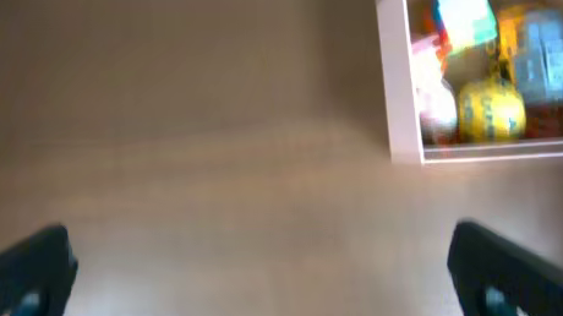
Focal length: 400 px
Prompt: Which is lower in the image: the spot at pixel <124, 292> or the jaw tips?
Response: The spot at pixel <124, 292>

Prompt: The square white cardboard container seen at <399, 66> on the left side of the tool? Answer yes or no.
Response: No

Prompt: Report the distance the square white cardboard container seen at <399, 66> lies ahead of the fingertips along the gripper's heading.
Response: Approx. 30.6 centimeters

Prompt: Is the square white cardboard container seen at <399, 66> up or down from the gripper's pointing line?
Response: Down

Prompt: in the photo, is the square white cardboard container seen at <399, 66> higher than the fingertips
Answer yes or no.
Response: Yes

